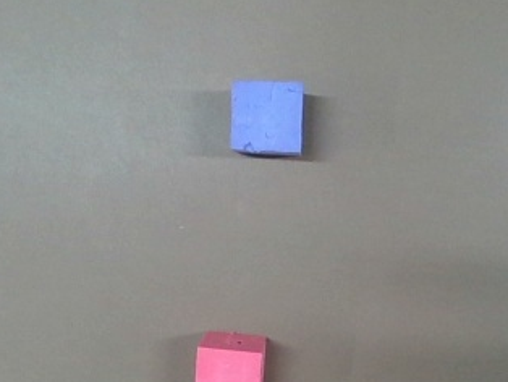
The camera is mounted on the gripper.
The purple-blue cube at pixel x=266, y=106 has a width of 6.0 cm.
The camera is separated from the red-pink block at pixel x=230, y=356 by 57.1 cm.
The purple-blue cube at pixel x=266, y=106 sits 53.6 cm from the camera.
